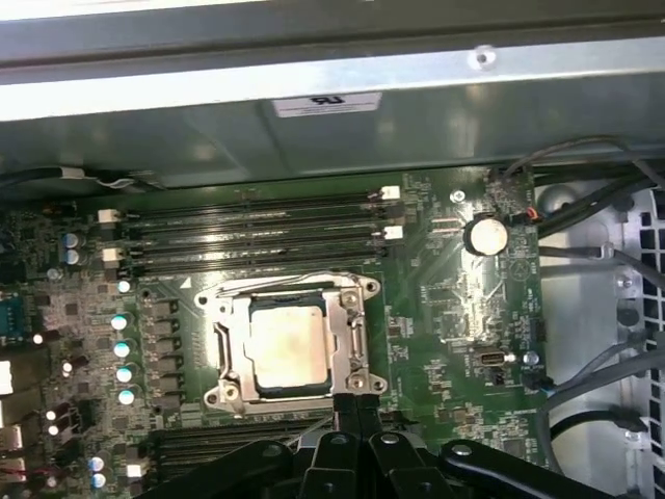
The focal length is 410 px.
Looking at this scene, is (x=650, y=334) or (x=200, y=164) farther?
(x=650, y=334)

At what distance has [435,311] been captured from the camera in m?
0.23

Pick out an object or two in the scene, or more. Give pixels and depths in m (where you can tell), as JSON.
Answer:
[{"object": "case wall", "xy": [312, 135], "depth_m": 0.151}, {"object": "thin wire locking lever", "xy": [272, 282]}, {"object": "motherboard", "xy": [446, 313], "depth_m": 0.232}, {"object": "cpu cover", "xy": [345, 335], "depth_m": 0.225}]

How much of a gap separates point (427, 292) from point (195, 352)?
134 mm

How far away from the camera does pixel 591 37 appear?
8.0 centimetres

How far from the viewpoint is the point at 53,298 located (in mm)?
230

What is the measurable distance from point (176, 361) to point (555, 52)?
219 millimetres

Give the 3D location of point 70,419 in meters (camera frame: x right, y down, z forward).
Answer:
(-0.144, 0.092, 0.226)

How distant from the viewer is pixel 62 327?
230mm

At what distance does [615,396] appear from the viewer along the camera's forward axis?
9.70 inches

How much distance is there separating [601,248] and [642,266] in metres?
0.02

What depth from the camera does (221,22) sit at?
7.9cm

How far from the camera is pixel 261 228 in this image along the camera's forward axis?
0.23 metres

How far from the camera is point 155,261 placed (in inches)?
8.98

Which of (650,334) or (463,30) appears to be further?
(650,334)

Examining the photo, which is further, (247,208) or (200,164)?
(247,208)

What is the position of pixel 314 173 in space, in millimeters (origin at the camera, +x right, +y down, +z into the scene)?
(-9, -44, 225)

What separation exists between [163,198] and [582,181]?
0.24m
